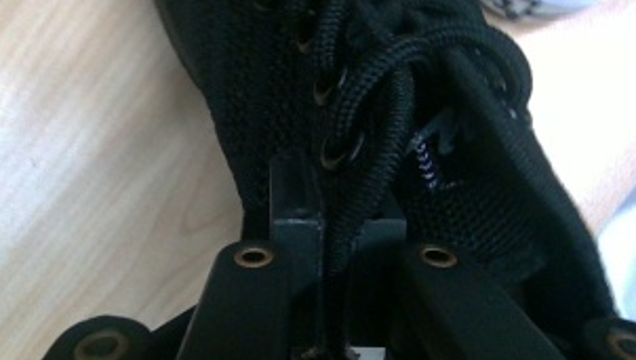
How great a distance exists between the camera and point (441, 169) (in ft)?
0.324

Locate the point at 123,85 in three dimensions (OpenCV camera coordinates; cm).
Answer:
(-7.4, -3.6, 16.7)

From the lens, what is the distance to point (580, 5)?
0.173 meters

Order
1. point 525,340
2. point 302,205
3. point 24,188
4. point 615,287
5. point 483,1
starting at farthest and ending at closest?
point 615,287, point 483,1, point 24,188, point 302,205, point 525,340

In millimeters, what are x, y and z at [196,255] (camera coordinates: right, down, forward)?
(-46, 29, 170)

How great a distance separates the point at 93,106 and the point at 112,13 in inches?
1.44

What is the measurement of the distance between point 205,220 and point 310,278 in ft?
0.322

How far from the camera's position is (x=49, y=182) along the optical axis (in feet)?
0.533

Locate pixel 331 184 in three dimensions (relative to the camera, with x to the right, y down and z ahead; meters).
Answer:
(0.002, 0.001, 0.090)

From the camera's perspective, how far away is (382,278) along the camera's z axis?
85mm

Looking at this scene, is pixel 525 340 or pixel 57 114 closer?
pixel 525 340

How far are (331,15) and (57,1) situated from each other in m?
0.125

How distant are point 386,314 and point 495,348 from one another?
2.9 cm

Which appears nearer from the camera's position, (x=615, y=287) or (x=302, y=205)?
(x=302, y=205)

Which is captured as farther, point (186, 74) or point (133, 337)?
point (186, 74)

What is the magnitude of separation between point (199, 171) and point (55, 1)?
0.085m

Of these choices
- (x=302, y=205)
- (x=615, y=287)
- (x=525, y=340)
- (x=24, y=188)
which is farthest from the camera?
(x=615, y=287)

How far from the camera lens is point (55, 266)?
0.531 ft

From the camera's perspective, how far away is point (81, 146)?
0.540 ft

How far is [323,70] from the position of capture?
0.329 feet

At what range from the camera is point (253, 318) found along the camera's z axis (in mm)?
61

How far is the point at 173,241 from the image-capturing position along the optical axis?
169 millimetres
